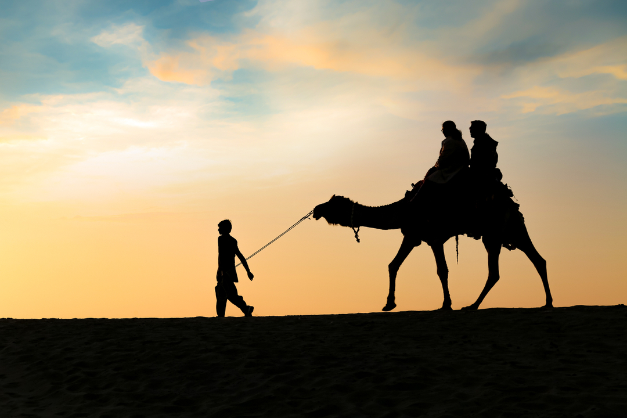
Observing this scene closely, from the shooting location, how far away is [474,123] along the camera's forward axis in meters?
12.4

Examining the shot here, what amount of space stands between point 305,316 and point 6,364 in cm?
568

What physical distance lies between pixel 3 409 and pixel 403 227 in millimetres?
7931

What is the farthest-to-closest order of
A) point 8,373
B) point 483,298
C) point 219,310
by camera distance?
point 219,310, point 483,298, point 8,373

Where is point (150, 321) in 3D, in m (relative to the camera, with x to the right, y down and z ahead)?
(-3.60, 2.47, 13.15)

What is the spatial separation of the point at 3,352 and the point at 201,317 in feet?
13.4

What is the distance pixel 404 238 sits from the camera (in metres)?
12.5

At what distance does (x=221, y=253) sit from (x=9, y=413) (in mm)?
7047

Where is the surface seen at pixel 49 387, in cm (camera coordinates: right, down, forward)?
(-411, 277, 929)

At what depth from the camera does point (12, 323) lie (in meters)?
13.7

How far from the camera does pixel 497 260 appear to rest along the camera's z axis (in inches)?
478

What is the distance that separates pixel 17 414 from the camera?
828 cm

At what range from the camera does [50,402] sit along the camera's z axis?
8719 mm

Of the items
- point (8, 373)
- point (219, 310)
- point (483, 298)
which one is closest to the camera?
point (8, 373)

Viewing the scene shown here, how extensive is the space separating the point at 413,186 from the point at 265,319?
14.0ft

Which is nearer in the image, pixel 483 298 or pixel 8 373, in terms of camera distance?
pixel 8 373

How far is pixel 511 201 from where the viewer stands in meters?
12.6

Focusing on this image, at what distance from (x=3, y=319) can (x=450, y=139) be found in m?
11.6

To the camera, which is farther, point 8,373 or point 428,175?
point 428,175

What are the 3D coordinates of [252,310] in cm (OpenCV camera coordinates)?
(-155, 258, 1512)

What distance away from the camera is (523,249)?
41.4 ft
